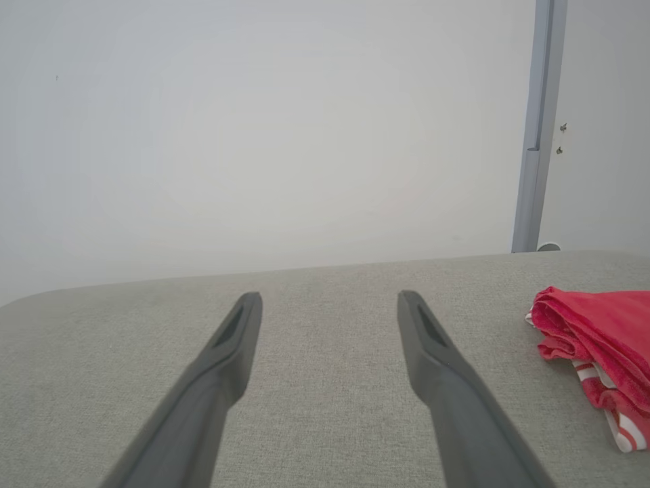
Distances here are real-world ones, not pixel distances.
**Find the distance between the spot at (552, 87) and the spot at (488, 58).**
0.132 m

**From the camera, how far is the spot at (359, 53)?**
0.529 m

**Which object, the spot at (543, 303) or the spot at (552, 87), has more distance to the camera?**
the spot at (552, 87)

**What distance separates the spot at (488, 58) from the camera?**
0.521 m

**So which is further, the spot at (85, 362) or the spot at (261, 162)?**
the spot at (261, 162)

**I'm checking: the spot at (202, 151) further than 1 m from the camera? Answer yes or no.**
no

